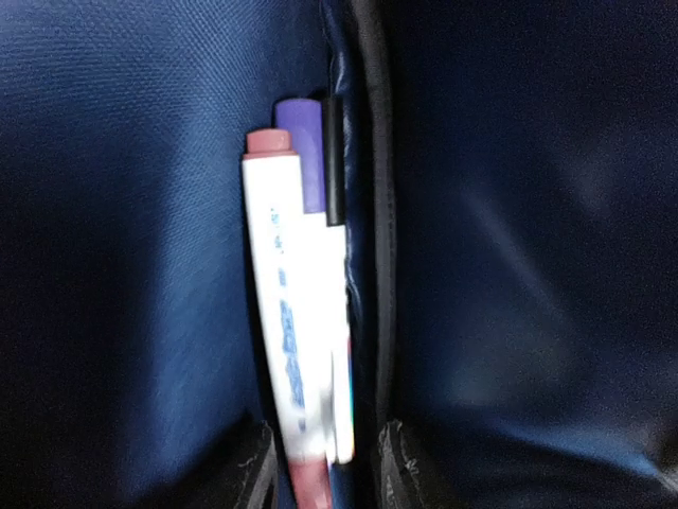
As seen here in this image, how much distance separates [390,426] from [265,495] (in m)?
0.04

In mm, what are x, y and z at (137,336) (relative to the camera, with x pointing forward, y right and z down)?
(54, -32, 14)

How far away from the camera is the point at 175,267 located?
0.06 metres

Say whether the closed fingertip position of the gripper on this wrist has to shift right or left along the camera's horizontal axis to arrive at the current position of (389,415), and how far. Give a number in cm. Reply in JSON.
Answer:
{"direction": "right", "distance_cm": 2.1}

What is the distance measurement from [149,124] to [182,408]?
5.4cm

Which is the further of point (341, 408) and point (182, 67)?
point (341, 408)

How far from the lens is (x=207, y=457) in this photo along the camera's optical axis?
7.3cm

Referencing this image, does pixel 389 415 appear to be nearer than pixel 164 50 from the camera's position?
No

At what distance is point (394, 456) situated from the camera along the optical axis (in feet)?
0.26

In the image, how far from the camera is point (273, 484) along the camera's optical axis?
85 millimetres

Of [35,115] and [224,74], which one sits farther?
[224,74]

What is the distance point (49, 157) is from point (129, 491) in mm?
58

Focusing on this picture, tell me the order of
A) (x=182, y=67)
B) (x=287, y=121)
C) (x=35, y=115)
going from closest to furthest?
(x=35, y=115), (x=182, y=67), (x=287, y=121)

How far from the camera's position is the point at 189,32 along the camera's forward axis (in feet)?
0.17

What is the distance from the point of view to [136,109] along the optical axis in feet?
0.16

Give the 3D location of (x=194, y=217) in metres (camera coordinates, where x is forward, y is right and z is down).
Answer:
(0.064, -0.025, -0.007)

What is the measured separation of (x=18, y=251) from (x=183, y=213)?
31 mm

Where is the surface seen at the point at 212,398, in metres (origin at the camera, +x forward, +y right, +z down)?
(0.074, -0.026, 0.032)

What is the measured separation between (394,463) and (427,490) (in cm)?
1.7

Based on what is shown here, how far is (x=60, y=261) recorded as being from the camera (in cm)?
4.1

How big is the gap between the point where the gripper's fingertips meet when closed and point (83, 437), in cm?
6.8

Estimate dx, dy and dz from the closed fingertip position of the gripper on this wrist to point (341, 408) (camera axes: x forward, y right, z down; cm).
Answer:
(0.7, 0.3, -0.7)

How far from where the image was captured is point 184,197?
6.1 centimetres

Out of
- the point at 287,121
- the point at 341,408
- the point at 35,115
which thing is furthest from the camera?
the point at 341,408

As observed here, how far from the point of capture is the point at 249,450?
0.08 m

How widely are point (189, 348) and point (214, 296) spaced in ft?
0.04
